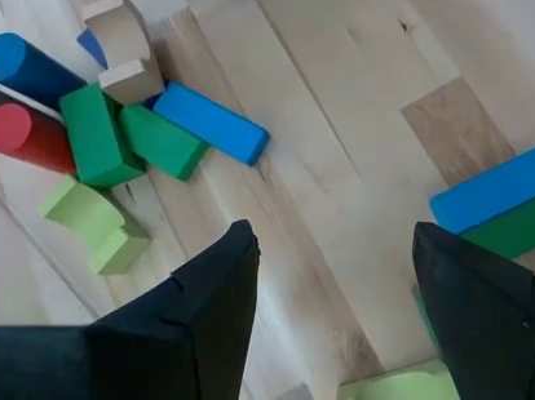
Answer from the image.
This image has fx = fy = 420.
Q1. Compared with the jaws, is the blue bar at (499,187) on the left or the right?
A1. Right.

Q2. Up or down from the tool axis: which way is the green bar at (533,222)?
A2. Down.

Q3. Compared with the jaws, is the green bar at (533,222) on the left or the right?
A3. Right.

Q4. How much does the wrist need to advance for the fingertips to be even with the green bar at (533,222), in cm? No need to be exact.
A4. 11 cm.

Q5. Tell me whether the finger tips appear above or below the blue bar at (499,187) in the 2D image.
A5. Below.

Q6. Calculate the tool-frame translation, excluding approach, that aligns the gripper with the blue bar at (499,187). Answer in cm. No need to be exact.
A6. Right 10 cm, down 3 cm.

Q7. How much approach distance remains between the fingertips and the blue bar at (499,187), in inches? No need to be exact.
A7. 5 in.

